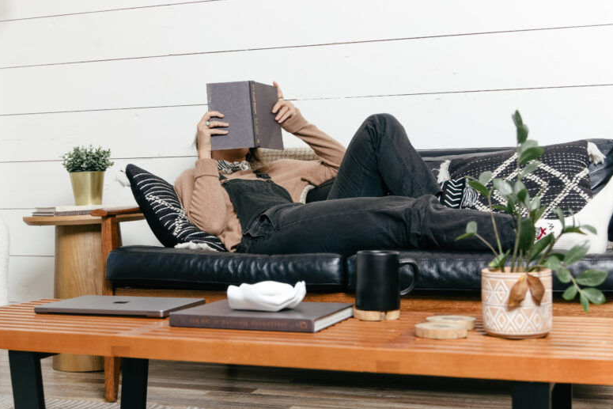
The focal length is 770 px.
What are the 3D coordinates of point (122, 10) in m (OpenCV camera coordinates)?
(-0.82, -0.86, 3.39)

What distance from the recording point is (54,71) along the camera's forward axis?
3.51 m

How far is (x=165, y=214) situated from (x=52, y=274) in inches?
51.1

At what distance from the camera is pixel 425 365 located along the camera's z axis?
41.6 inches

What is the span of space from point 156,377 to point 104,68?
1509 millimetres

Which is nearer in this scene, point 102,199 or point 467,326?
point 467,326

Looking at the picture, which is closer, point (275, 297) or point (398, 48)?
point (275, 297)

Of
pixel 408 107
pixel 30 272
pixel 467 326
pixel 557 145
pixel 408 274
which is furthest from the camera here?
pixel 30 272

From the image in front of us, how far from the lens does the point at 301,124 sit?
2.79 meters

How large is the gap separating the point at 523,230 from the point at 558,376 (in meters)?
0.25

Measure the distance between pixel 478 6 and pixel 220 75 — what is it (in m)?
1.09

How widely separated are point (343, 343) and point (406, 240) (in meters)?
1.00

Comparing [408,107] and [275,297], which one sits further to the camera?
[408,107]

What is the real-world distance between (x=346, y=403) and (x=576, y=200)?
91 centimetres

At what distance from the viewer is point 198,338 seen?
46.6 inches

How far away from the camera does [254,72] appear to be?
320 centimetres

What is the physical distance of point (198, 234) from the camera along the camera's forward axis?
2.50 metres

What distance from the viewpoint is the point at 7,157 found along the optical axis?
362 centimetres

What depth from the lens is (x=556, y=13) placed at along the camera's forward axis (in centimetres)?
283

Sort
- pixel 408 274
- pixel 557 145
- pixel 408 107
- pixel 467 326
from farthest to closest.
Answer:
pixel 408 107 > pixel 557 145 > pixel 408 274 > pixel 467 326

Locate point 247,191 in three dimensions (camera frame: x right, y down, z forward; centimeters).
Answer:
(-20, -4, 259)

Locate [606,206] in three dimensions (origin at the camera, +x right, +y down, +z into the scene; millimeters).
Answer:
(754, 4, 1933)

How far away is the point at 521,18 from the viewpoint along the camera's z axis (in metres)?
2.86
